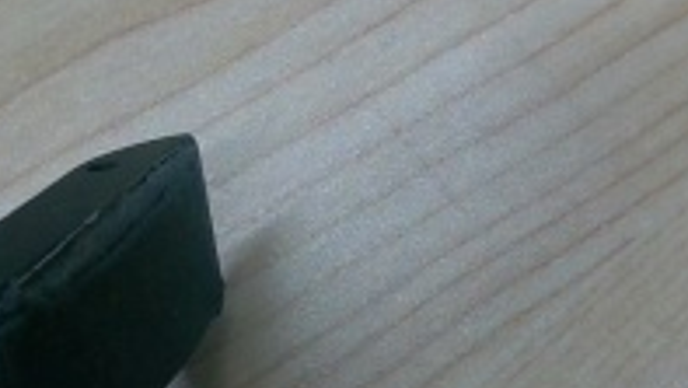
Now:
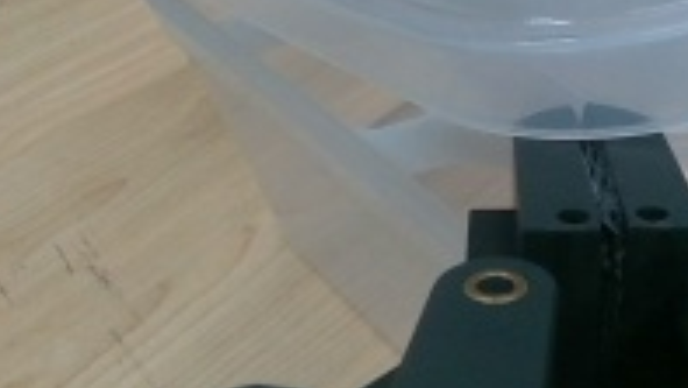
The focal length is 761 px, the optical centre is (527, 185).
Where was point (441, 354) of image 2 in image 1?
on the gripper
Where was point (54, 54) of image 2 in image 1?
out of view
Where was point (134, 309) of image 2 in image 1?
out of view
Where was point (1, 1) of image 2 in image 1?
out of view
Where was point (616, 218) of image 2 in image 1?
on the gripper
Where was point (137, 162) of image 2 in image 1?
out of view
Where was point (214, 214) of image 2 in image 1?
out of view
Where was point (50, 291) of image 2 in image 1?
out of view
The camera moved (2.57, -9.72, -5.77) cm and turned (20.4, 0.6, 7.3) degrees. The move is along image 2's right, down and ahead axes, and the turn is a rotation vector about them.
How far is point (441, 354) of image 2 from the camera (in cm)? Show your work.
In image 1: it moves with the camera, so can't triangulate
Depth: about 6.9 cm
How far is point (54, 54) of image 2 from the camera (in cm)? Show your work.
In image 1: out of view, so can't triangulate
Depth: about 34.4 cm
